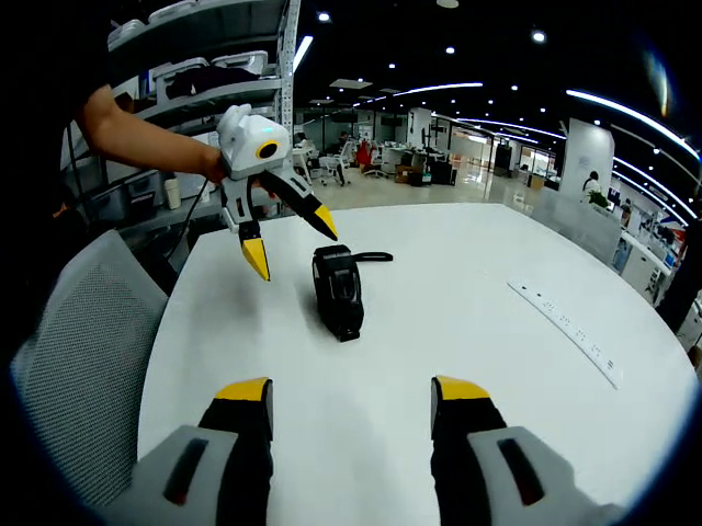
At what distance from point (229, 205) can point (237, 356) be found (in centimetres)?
17.5

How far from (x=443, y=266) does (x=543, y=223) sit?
0.763 m

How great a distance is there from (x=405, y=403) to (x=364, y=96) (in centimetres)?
678.2

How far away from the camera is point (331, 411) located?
0.184 metres

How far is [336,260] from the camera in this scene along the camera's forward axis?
0.816ft

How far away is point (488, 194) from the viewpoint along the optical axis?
162.90 inches

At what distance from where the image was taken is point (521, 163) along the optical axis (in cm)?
475.3

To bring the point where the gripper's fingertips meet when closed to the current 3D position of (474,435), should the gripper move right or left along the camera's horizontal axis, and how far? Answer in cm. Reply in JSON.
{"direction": "right", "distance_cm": 3.6}

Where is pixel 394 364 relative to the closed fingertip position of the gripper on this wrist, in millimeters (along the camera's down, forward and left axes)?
(38, 106, -38)

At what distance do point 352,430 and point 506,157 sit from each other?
23.206ft

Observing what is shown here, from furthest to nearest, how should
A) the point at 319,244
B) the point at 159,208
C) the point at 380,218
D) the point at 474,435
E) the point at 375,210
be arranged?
the point at 159,208
the point at 375,210
the point at 380,218
the point at 319,244
the point at 474,435

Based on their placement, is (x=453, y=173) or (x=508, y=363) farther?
(x=453, y=173)

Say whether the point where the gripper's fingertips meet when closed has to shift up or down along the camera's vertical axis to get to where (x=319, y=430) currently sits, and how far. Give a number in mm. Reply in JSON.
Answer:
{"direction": "down", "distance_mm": 78}

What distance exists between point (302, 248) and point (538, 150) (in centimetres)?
715.1

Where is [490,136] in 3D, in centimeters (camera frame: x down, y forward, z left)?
(-388.7, 504.0, -392.1)

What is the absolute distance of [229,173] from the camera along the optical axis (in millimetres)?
229

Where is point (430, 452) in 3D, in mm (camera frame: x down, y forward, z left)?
(156, 146, -65)

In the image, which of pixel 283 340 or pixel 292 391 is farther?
pixel 283 340

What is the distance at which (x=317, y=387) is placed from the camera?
0.205 metres

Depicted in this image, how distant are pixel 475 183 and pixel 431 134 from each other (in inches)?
67.50

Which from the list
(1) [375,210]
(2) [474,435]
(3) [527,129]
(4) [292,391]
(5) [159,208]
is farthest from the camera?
(3) [527,129]

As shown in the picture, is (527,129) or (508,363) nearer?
(508,363)

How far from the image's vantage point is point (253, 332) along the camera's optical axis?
0.260 meters

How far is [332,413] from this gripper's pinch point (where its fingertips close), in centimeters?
9.1

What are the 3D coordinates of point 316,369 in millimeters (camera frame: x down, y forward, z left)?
(103, 223, 40)

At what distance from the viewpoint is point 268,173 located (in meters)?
0.261

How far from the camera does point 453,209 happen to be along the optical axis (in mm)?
711
